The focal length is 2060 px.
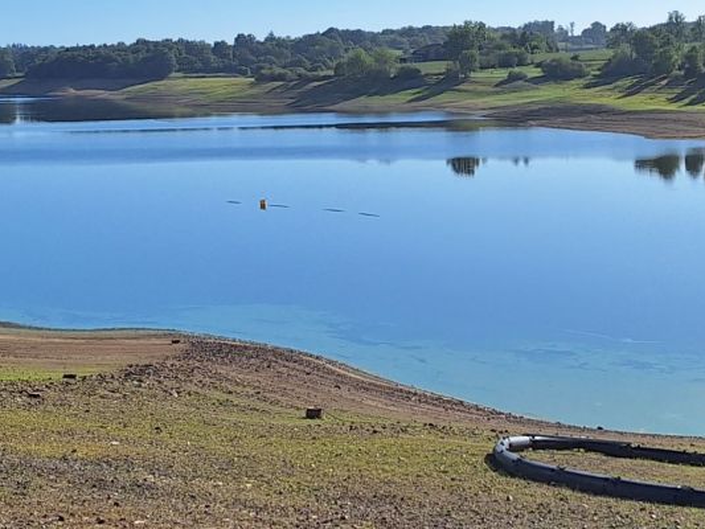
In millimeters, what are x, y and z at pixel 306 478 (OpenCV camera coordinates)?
(-424, 1979, 19168)

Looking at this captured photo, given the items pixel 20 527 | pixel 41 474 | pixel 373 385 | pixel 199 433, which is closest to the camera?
pixel 20 527

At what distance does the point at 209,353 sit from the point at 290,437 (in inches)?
493

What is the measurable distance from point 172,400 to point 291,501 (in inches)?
399

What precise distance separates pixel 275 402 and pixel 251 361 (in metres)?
5.69

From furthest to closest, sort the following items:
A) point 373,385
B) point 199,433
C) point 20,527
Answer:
point 373,385 > point 199,433 > point 20,527

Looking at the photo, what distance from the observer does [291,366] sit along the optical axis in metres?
34.7

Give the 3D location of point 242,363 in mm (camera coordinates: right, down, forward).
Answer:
(-1802, 1629, 34266)

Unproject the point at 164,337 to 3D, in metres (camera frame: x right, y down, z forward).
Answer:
(-3.52, 1.38, 39.11)

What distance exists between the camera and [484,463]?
2043 centimetres

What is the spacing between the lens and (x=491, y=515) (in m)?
17.2

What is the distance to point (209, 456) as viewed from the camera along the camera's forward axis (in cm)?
2061

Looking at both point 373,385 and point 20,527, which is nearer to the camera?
point 20,527

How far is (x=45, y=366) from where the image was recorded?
33.9 meters

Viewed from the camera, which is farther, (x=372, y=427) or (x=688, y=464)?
(x=372, y=427)

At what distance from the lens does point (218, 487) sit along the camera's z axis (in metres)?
18.5

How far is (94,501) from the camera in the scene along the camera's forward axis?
56.6ft

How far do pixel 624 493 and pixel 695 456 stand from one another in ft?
10.8

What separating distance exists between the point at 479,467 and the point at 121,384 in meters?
9.85

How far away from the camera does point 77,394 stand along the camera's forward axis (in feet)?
89.5

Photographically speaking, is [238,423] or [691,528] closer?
[691,528]

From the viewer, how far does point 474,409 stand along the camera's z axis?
101 ft

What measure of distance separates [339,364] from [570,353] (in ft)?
14.3
